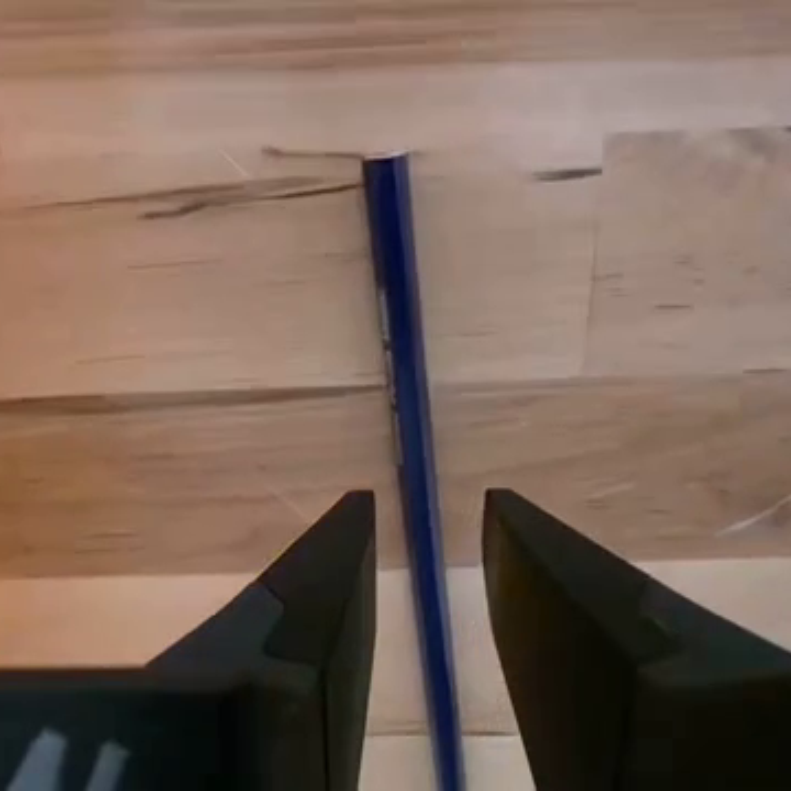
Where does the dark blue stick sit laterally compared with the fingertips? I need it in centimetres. 0.8 left
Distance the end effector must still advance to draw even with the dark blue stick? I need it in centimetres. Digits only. 3.0
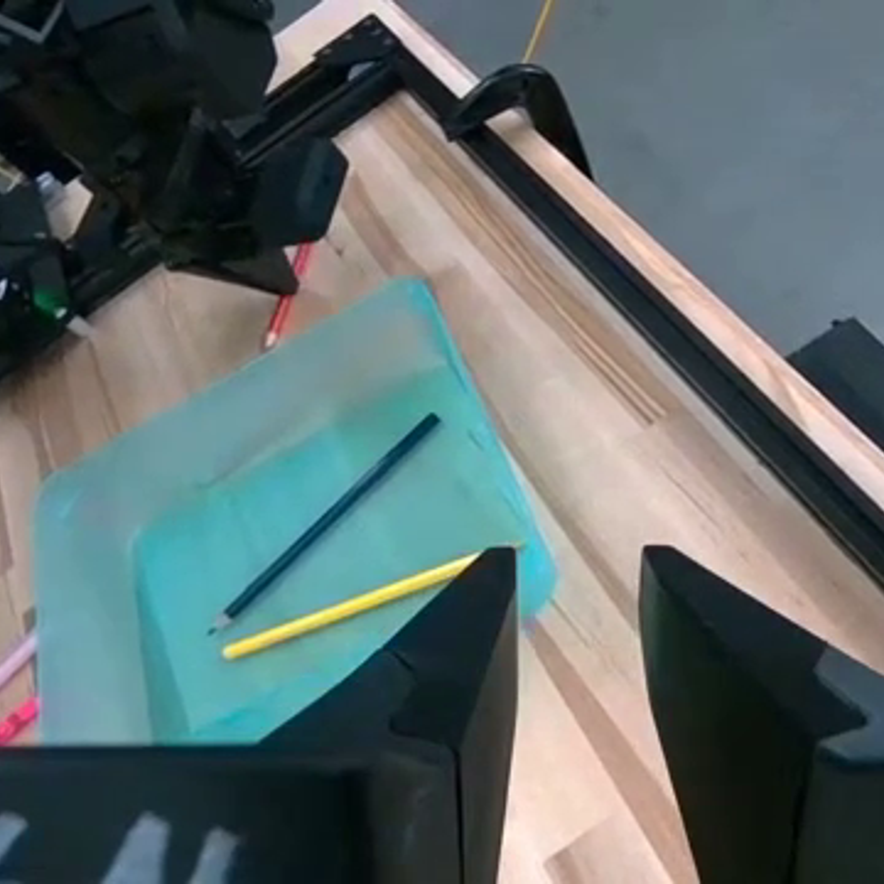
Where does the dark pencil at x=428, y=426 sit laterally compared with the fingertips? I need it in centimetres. 6.0 left
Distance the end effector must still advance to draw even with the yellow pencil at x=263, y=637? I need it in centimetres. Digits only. 27.1
